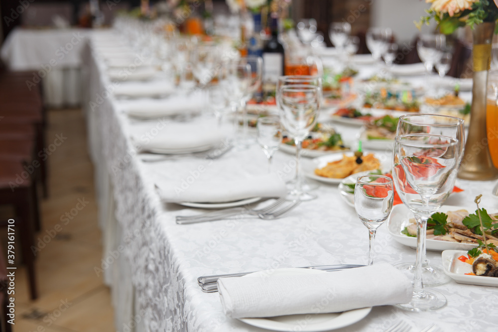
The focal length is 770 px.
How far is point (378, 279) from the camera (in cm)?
80.2
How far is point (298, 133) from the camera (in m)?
1.136
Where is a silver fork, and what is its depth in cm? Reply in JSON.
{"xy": [246, 211], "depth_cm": 106.0}
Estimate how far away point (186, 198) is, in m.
1.062
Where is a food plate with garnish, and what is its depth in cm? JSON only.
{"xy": [340, 166], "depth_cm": 119.3}
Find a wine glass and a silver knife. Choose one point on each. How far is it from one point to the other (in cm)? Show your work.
Wine glass: pixel (424, 194), depth ≈ 81.3 cm
Silver knife: pixel (215, 277), depth ≈ 86.8 cm
Offset in the image plane ≈ 24.2 cm
Depth offset = 86.8 − 81.3 = 5.5 cm
Straight-line distance = √(offset in the image plane² + depth offset²) = √(24.2² + 5.5²) = 24.8 cm
